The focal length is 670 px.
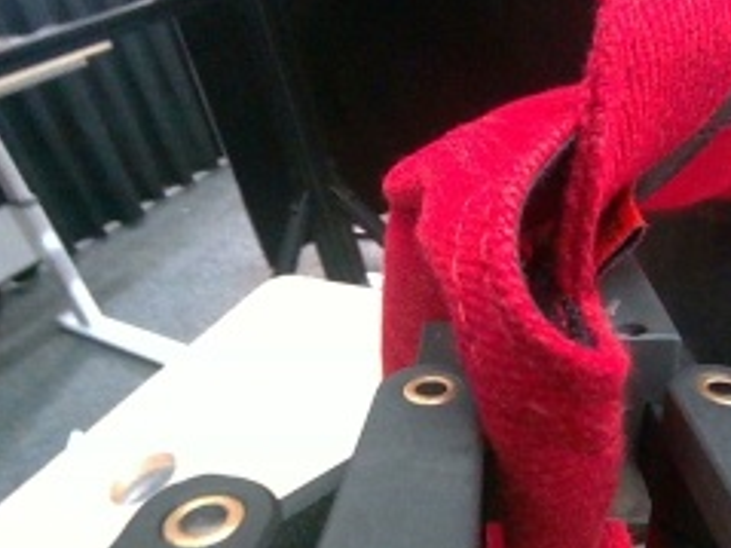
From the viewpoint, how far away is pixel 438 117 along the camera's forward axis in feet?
4.766

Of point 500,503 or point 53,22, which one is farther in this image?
point 53,22

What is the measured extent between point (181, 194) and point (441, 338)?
8.756 ft

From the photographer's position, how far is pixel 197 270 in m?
2.099

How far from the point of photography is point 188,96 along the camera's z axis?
2.567 metres

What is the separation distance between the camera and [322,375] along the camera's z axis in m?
0.560

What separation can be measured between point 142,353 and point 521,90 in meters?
1.117

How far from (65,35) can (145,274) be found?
1074 mm

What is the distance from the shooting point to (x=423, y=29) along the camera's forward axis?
134.1 cm

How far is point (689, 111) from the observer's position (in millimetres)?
92

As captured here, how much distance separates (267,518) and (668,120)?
0.074 meters

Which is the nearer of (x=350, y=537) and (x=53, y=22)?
(x=350, y=537)

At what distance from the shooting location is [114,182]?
240.6 cm

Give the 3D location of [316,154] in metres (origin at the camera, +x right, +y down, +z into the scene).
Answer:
(-0.107, -0.280, 1.593)

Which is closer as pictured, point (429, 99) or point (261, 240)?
point (429, 99)

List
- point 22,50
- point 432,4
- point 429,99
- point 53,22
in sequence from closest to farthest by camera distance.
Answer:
1. point 22,50
2. point 432,4
3. point 429,99
4. point 53,22

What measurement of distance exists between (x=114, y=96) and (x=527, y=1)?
5.387ft

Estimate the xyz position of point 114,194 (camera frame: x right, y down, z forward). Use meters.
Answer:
(-0.836, -0.273, 2.427)

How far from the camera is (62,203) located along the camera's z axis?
2308 mm

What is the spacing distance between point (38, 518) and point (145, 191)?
2.149m

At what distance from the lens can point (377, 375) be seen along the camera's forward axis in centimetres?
54.2

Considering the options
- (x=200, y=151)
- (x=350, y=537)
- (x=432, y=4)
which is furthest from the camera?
(x=200, y=151)

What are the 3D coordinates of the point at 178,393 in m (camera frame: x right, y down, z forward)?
(-0.152, 0.099, 0.589)
